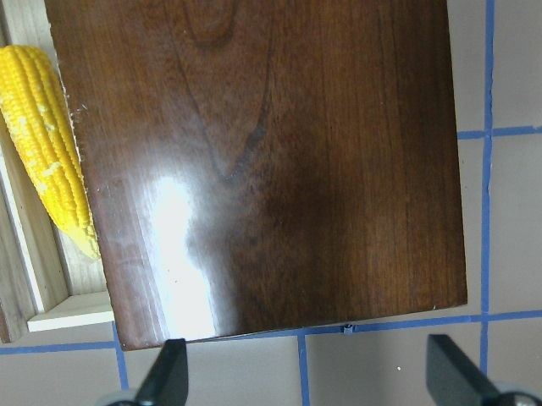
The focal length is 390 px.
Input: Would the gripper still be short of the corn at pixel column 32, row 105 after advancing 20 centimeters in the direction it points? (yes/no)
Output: no
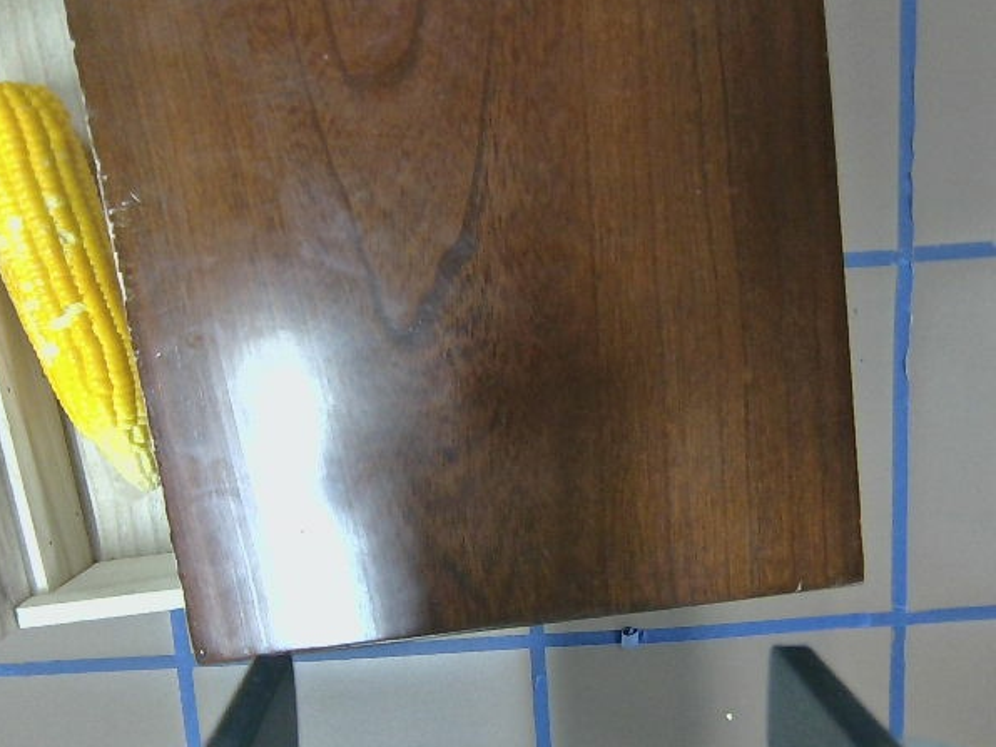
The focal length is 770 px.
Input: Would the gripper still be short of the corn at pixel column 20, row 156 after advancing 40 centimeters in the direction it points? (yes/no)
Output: no
